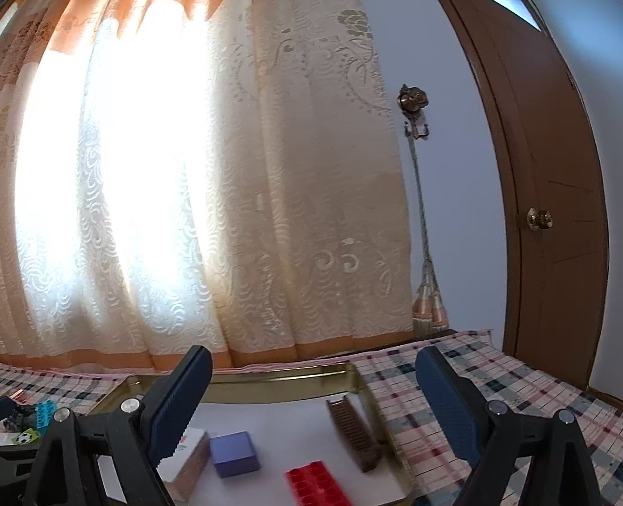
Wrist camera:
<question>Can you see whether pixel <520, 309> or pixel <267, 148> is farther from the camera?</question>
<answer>pixel <520, 309></answer>
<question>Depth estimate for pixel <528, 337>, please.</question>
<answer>~23.1 in</answer>
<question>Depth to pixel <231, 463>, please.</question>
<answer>~6.7 in</answer>
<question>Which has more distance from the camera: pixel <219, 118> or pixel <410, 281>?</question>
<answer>pixel <410, 281></answer>
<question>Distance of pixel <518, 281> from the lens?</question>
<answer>~22.4 in</answer>
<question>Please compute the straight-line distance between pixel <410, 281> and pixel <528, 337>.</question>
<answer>~20.9 in</answer>
